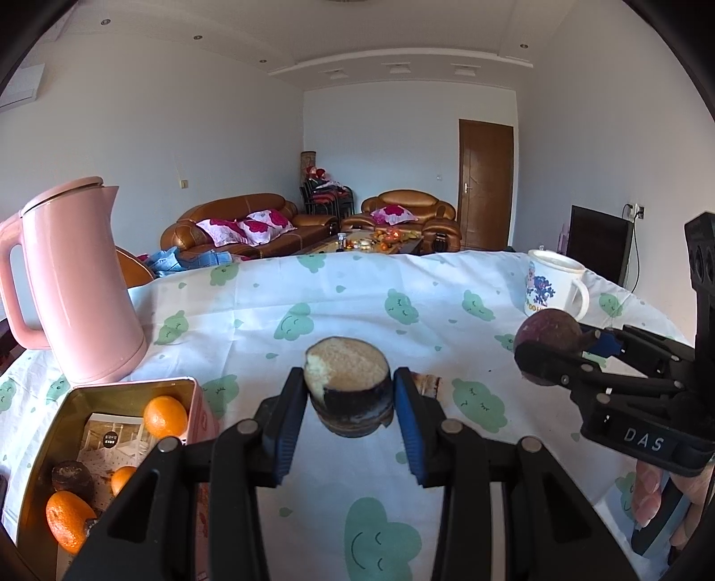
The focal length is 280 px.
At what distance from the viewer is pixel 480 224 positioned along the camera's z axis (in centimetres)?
378.1

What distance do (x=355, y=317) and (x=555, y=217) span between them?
10.417ft

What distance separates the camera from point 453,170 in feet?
11.723

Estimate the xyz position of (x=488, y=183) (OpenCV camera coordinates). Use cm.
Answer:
(212.1, -187.1, 349.3)

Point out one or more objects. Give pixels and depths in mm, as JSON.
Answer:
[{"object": "open tin box", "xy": [134, 385], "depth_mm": 165}, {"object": "tablecloth", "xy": [357, 313], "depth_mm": 362}, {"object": "short dark fruit stub", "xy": [351, 388], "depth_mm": 98}]

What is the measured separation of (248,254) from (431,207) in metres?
2.593

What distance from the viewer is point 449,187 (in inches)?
145.40

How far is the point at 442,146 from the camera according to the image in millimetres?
3472

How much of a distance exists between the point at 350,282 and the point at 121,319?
0.310 meters

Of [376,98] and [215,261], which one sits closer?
[215,261]

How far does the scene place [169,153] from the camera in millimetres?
1945

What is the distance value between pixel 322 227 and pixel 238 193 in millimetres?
1165

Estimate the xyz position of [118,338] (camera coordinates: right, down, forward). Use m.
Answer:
(-0.265, 0.038, 0.228)

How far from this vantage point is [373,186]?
4.035 metres

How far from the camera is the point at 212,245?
6.823 ft

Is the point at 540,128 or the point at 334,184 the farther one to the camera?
the point at 334,184

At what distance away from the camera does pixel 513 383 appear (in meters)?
0.230

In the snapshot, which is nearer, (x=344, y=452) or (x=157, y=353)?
(x=344, y=452)
